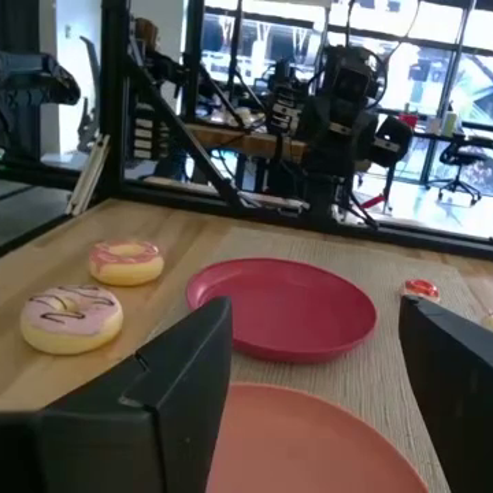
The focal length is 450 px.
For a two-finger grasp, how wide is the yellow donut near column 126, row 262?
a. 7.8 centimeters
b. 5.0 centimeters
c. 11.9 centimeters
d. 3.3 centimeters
a. 7.8 centimeters
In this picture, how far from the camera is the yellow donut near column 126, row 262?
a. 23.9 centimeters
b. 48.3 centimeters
b. 48.3 centimeters
